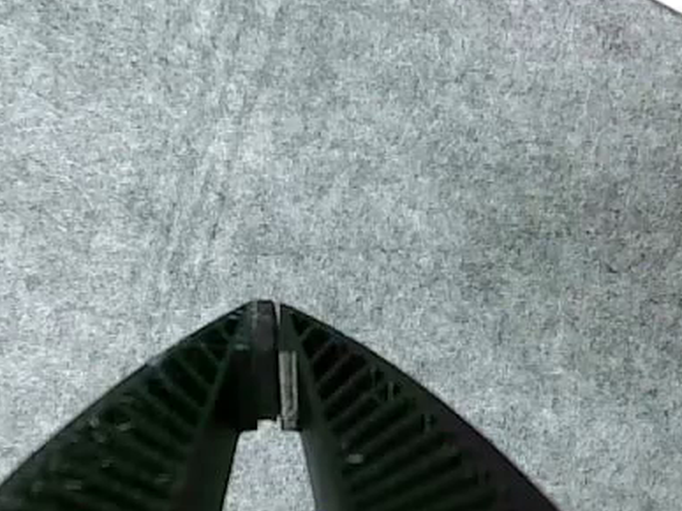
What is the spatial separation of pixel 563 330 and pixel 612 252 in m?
0.023

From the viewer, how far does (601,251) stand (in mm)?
203

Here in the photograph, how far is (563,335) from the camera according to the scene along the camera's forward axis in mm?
205

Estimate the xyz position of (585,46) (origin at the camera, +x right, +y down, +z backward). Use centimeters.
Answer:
(6.0, -5.1, -19.7)

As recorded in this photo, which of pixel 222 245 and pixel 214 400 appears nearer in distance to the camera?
pixel 214 400

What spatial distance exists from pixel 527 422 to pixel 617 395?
23 millimetres

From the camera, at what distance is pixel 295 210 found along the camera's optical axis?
20.4 cm

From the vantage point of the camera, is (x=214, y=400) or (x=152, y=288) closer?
(x=214, y=400)

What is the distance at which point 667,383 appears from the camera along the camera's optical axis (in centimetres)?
20.5

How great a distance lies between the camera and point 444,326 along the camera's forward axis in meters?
0.205

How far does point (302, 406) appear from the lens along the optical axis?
11.7 cm

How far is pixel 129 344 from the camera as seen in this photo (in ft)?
0.689

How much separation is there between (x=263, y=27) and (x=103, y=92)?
45 mm

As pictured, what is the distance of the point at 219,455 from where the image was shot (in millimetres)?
110

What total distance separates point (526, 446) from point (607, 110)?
0.086 metres

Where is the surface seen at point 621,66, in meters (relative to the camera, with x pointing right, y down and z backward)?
(0.069, -0.047, -0.198)

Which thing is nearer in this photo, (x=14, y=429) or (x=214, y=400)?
(x=214, y=400)

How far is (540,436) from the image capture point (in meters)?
0.208

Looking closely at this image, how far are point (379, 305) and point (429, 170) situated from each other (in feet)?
0.120

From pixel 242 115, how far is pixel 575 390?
108 mm

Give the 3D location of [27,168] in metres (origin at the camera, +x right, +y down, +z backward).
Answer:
(-0.082, -0.023, -0.205)
